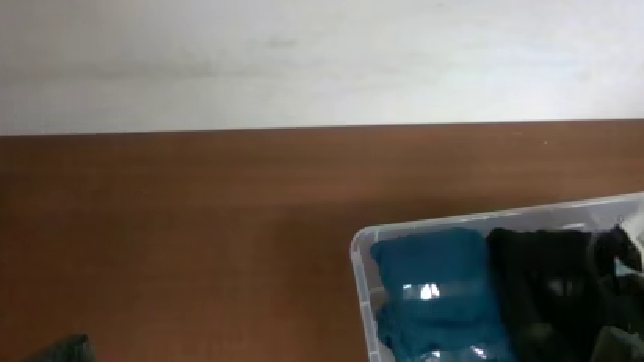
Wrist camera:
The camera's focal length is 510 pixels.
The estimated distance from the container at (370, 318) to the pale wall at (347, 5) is 0.394m.
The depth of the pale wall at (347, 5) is 0.656m.
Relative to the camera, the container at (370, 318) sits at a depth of 0.506m.
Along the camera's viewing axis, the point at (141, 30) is 0.690m out.
